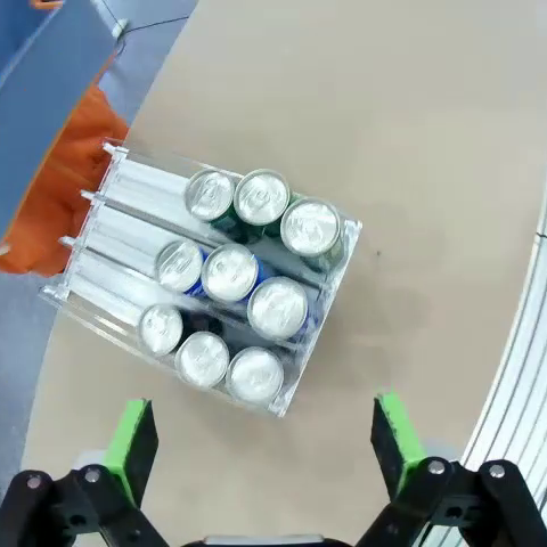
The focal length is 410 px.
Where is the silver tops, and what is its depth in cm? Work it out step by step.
Pixel: (231, 275)
Endpoints: (230, 247), (230, 301)
Size in pixels = 301 - 247 = 54 px
True size ≈ 4.9 cm
Distance from the camera = focal length × true size / size in pixels = 410 × 4.9 / 54 = 37.2 cm
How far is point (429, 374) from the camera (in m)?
0.445
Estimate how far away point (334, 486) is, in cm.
45.2
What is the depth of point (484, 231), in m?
0.449
